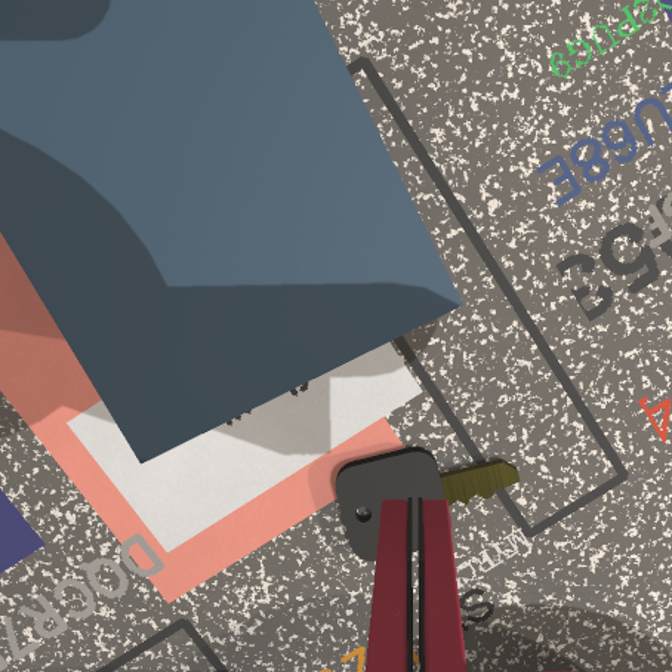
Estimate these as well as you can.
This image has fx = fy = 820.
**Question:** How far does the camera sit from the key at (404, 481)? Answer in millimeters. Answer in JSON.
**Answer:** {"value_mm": 197}

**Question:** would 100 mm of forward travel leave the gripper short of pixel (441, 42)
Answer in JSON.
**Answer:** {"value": false}

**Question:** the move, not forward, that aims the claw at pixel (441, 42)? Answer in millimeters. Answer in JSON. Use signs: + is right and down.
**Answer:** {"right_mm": 6, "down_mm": -95}

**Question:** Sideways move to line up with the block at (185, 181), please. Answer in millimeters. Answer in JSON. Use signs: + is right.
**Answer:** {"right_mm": -34}

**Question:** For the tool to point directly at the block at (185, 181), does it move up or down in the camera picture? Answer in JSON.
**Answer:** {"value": "up"}

